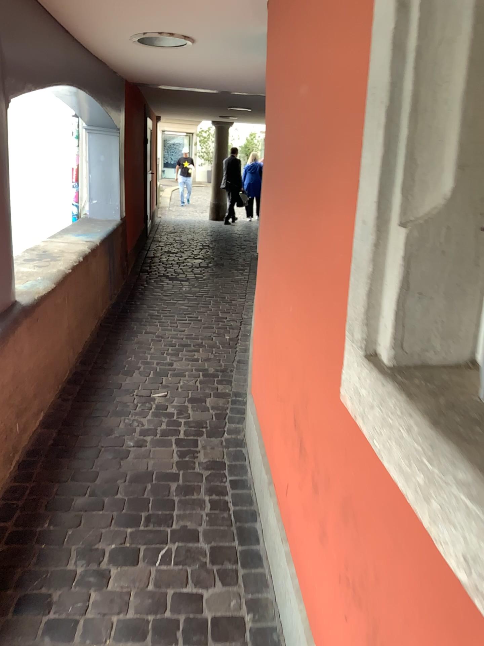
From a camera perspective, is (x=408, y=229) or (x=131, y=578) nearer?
(x=408, y=229)

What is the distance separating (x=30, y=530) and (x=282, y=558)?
903 millimetres

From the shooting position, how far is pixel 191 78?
469 centimetres

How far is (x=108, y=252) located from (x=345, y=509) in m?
3.80

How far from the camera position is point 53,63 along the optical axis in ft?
9.25

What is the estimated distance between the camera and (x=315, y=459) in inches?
52.1

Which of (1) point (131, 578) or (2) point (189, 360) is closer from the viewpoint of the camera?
(1) point (131, 578)

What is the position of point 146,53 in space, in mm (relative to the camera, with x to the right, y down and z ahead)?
(-644, -1782, 3643)

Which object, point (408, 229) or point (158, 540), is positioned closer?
point (408, 229)

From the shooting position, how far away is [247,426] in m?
2.57

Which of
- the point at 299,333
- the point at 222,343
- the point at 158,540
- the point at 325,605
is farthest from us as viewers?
the point at 222,343

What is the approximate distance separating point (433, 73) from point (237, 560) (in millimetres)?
1551

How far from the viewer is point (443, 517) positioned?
2.31ft

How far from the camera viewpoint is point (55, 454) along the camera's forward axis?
7.60 ft

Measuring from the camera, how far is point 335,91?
1190mm

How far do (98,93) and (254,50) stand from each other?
1.18 metres

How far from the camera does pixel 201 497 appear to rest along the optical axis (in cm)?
210

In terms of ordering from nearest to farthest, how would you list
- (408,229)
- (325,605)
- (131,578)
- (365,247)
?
(408,229) < (365,247) < (325,605) < (131,578)

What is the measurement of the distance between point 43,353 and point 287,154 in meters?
1.51

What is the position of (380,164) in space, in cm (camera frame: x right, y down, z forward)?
(25, -28, 98)

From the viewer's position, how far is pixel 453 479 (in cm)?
68

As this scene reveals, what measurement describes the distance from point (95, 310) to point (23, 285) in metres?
1.23

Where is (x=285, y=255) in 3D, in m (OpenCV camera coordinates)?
(0.14, -0.20, 1.77)
